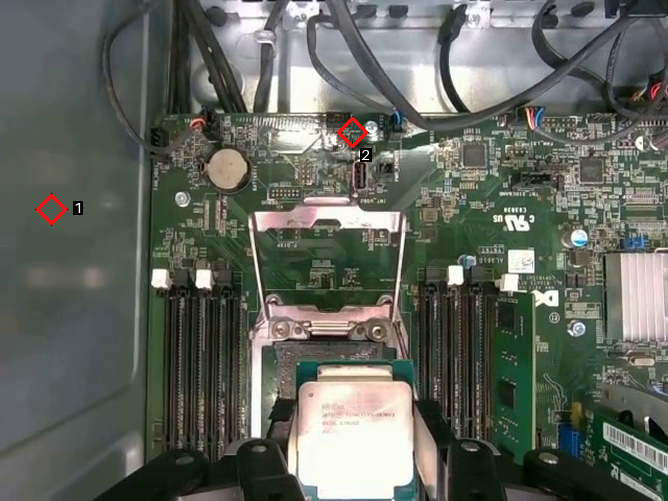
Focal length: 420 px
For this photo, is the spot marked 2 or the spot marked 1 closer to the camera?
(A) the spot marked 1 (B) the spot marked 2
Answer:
A
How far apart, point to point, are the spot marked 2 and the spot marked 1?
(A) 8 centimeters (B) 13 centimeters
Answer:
B
